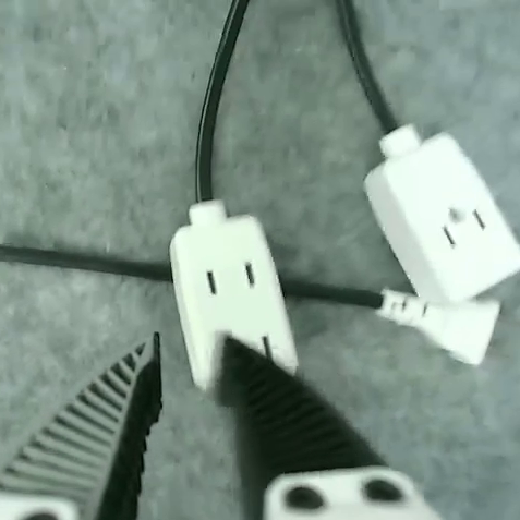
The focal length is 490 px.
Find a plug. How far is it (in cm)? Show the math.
Position in the image: (452, 242)
Edges: (392, 133), (481, 291)
Apparent size = √((481 - 392)² + (291 - 133)²) = 181 px
Actual size ≈ 5.7 cm
Distance from the camera = focal length · actual size / apparent size = 490 · 5.7 / 181 = 15.4 cm
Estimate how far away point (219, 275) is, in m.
0.142
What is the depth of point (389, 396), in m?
0.178
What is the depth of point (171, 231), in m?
0.163
